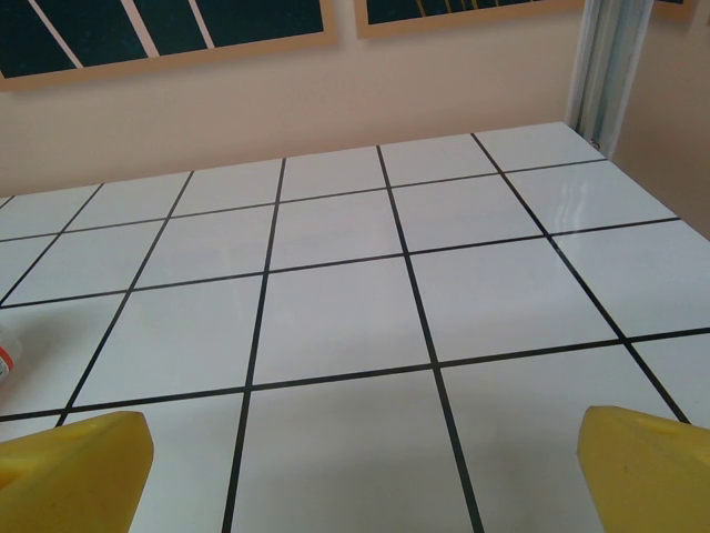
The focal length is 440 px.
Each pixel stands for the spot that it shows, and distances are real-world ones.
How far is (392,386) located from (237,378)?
3.32 inches

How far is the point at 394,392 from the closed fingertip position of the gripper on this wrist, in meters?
0.131

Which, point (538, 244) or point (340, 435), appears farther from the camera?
point (538, 244)

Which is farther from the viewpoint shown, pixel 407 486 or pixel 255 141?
pixel 255 141

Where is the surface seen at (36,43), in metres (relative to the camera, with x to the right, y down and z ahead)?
(-0.294, -0.209, 0.400)

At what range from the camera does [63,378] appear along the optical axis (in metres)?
0.253

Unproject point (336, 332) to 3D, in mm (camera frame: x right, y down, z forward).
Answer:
(-11, 36, 257)

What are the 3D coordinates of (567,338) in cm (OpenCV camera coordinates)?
(11.4, 3.6, 23.4)

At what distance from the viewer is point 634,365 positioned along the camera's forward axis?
215 mm

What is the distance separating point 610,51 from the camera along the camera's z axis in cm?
41.8

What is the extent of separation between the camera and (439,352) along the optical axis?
0.236 m

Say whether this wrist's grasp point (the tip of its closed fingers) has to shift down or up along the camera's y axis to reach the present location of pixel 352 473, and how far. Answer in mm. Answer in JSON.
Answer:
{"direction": "down", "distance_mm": 53}

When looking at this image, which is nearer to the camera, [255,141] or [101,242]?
[101,242]

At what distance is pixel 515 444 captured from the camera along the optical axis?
0.625ft

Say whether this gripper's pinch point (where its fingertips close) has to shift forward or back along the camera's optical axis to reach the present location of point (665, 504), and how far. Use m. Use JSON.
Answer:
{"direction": "back", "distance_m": 0.025}

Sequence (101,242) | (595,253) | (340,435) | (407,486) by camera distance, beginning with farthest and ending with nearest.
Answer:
(101,242), (595,253), (340,435), (407,486)

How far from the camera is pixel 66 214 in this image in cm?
42.2

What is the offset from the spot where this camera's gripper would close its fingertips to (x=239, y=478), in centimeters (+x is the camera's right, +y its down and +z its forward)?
(-5.3, 5.7, 10.0)

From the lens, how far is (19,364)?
0.267 meters

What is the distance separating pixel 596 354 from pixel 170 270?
285mm

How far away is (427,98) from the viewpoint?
45.4 cm

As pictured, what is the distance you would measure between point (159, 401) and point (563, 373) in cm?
20.9

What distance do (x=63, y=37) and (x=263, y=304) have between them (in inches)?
13.19

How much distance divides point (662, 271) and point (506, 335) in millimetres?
113

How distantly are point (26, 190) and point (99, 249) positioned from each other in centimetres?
20.1

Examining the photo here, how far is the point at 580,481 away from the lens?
0.175 meters

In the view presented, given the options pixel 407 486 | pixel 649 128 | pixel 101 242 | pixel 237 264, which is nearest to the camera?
pixel 407 486
